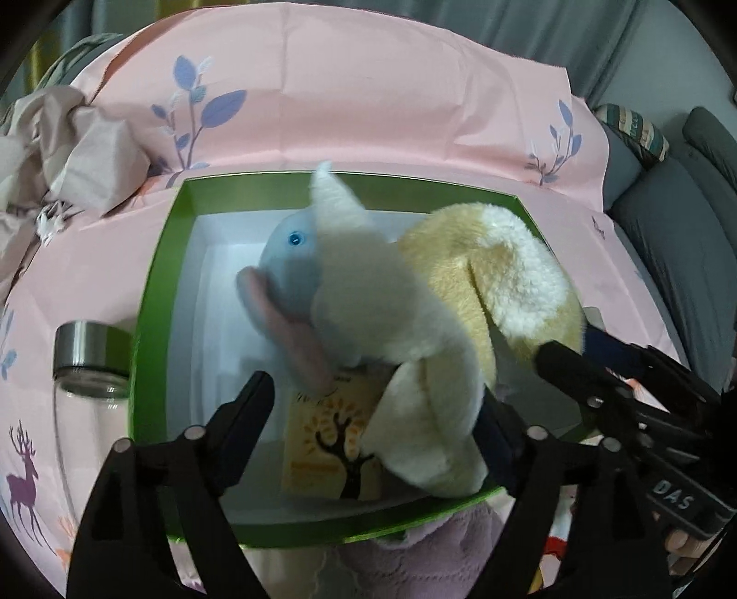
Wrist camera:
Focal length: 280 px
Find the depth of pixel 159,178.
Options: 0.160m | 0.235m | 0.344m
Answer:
0.235m
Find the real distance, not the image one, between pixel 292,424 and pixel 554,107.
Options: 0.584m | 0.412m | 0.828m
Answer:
0.584m
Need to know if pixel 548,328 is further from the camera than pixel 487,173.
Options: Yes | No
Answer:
No
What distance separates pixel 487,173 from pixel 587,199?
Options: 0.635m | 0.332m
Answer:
0.332m
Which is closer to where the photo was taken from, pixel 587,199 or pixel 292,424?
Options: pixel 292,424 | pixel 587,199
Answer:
pixel 292,424
